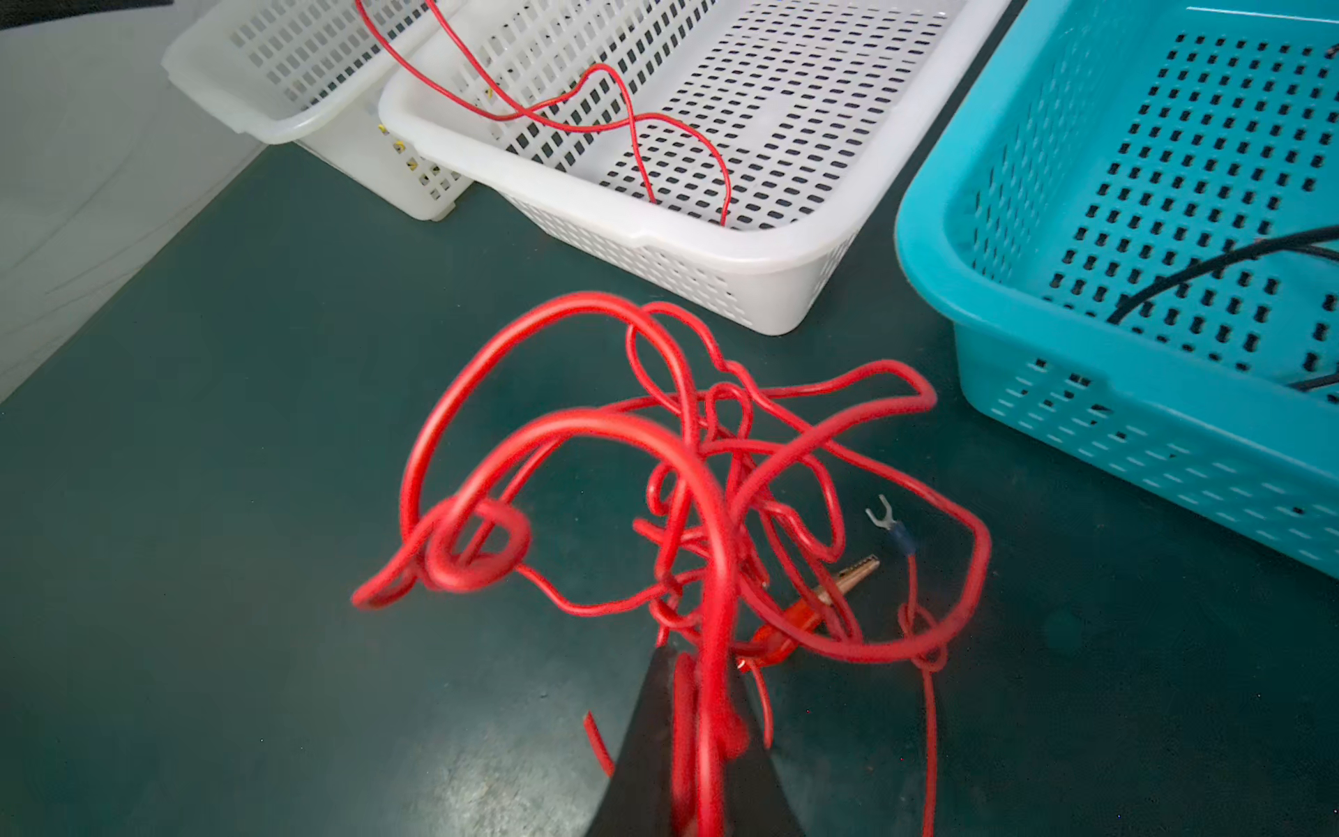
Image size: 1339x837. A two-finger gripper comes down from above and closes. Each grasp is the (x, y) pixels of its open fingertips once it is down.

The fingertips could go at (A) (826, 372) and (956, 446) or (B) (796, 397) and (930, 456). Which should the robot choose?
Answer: B

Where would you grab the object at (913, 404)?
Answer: [[838, 402], [901, 441]]

